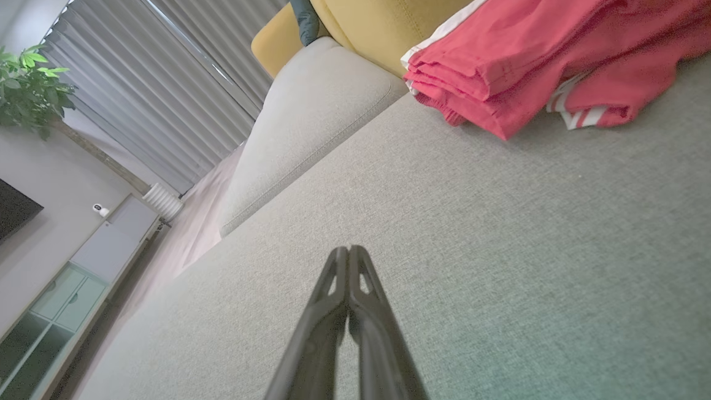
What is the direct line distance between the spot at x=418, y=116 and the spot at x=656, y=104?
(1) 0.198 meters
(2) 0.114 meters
(1) 0.198 meters
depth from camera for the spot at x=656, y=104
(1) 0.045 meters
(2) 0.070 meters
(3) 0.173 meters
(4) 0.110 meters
(3) 0.173 meters
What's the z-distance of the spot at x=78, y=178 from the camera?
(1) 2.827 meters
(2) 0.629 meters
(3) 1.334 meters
(1) 2.827 meters
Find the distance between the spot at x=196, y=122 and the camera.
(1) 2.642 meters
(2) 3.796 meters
(2) 3.796 meters
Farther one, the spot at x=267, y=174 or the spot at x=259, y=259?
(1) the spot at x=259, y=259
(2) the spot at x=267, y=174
(2) the spot at x=267, y=174
